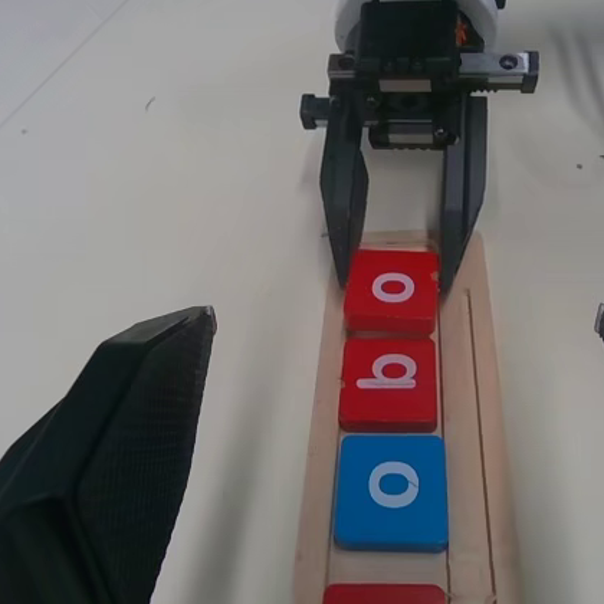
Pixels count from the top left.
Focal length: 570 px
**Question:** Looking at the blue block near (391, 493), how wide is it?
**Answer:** 30 mm

